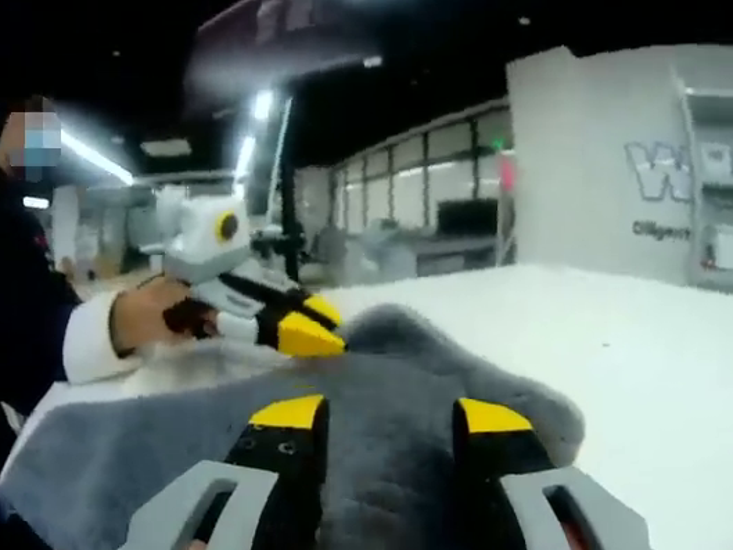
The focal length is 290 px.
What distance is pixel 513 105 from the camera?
2.201 meters

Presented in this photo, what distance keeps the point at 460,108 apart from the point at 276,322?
4.260m

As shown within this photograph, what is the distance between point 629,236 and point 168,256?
266.5cm

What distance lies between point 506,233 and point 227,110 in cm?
248.1

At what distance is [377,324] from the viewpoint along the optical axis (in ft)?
0.684

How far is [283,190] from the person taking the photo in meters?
0.650

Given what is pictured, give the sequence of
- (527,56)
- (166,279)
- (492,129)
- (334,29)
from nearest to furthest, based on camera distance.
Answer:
1. (166,279)
2. (334,29)
3. (527,56)
4. (492,129)

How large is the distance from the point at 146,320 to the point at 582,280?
2.744 ft

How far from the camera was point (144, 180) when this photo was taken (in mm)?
3572

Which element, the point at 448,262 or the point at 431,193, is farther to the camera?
the point at 431,193

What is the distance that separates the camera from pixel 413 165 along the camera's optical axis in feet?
14.791

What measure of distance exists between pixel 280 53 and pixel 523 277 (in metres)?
0.777

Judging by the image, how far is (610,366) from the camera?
0.204 m

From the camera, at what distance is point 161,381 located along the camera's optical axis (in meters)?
0.217

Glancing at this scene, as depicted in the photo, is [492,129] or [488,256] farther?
[492,129]

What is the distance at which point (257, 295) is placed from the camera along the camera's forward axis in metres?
0.240

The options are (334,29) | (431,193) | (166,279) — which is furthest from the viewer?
(431,193)

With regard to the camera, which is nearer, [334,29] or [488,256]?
[334,29]

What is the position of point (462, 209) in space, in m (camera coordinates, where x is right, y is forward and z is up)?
(1.172, 3.420, 0.800)

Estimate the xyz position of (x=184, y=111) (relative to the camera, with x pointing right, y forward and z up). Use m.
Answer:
(-0.529, 0.627, 0.460)

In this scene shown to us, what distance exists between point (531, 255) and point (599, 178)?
958 millimetres

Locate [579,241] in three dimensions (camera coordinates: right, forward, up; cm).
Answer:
(179.1, 199.2, 27.0)

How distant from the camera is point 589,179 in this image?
1.825 metres
